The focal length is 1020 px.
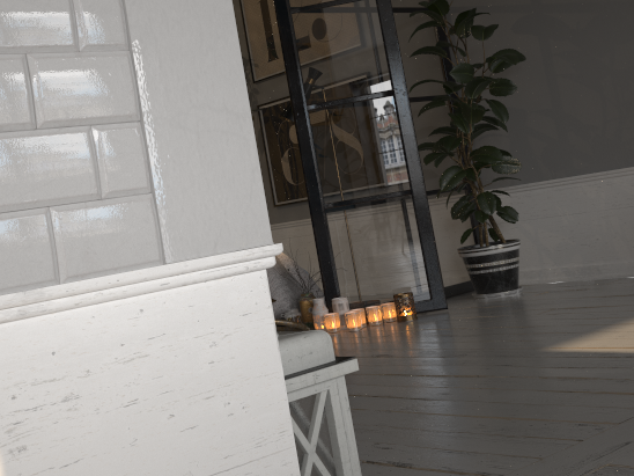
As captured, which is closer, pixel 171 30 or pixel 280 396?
pixel 171 30

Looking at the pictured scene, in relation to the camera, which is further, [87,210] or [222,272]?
[222,272]

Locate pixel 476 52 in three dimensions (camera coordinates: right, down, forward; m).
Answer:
(1.00, -1.16, 6.43)

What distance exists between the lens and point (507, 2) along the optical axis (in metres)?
6.21

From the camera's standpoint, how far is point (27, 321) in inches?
60.1

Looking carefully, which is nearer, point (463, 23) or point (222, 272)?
point (222, 272)

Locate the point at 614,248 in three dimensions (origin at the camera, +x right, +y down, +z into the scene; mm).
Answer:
(1666, 47, 5959)

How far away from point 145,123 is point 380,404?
1928 millimetres

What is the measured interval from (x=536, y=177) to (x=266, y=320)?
4.68 metres

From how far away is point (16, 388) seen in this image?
4.95 ft

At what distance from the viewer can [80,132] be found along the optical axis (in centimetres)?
159

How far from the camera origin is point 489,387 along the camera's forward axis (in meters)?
3.40

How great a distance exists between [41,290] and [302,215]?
6346mm

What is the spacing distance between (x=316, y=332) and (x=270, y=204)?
5944mm

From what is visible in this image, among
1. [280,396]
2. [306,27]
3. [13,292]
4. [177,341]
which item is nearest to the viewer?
[13,292]

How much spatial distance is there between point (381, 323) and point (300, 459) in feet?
11.1

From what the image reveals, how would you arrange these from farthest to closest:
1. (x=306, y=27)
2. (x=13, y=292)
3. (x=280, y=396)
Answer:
(x=306, y=27)
(x=280, y=396)
(x=13, y=292)

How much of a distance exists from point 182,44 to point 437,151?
4.34 m

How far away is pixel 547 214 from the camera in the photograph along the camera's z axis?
246 inches

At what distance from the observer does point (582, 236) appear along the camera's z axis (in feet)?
20.0

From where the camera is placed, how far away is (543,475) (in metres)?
2.33

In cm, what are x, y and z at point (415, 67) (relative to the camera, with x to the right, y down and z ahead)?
(62, -106, 637)

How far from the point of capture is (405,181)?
565 centimetres
